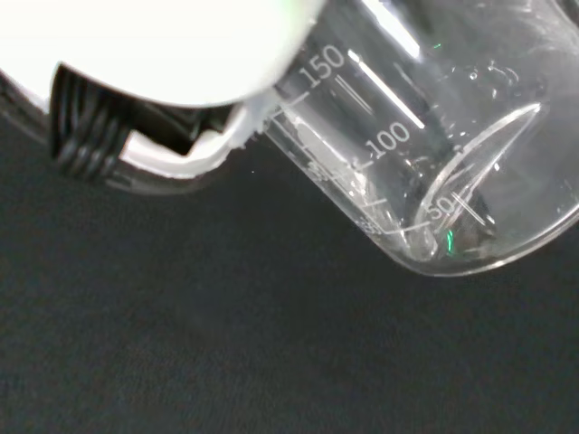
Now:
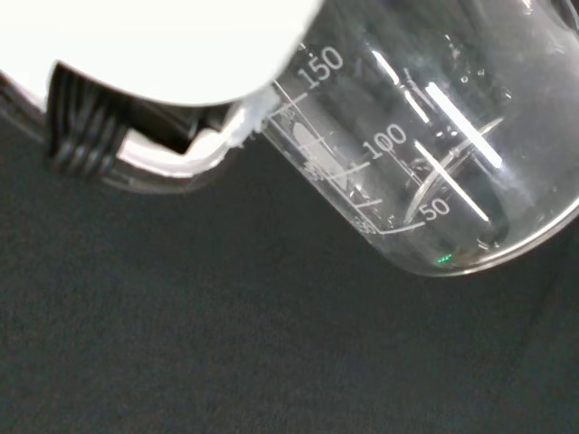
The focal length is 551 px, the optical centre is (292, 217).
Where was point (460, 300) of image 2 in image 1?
[522, 402]
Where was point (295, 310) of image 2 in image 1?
[316, 395]
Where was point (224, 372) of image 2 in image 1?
out of view
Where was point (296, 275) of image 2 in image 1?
[318, 353]
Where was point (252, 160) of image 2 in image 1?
[274, 223]
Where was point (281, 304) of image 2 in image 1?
[301, 386]
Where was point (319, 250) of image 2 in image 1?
[346, 326]
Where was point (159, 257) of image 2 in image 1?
[169, 321]
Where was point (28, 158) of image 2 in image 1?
[50, 213]
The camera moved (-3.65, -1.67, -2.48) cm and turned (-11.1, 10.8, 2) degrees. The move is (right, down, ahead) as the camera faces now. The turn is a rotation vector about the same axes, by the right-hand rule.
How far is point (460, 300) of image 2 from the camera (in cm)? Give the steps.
Same point in image 1: (522, 402)
Lens distortion: small
With the camera's turn undone = (522, 402) rotated by (11.1, -10.8, -2) degrees = (405, 276)
Parallax in x = 405 - 460 = -55 px
Pixels from centre = 405 - 292 = 113 px
Depth = (focal length * move right - pixels from centre * move ahead) / parallax = (551 * (-3.65) - 113 * (-2.48)) / (-55) = (-2011.15 - (-280.24)) / (-55) = -1730.91 / (-55) = 31.5 cm
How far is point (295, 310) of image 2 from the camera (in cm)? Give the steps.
Same point in image 1: (316, 395)
Lens distortion: small
With the camera's turn undone = (316, 395) rotated by (11.1, -10.8, -2) degrees = (217, 284)
Parallax in x = 217 - 295 = -78 px
Pixels from centre = 217 - 292 = -75 px
Depth = (focal length * move right - pixels from centre * move ahead) / parallax = (551 * (-3.65) - (-75) * (-2.48)) / (-78) = (-2011.15 - 186) / (-78) = -2197.15 / (-78) = 28.2 cm
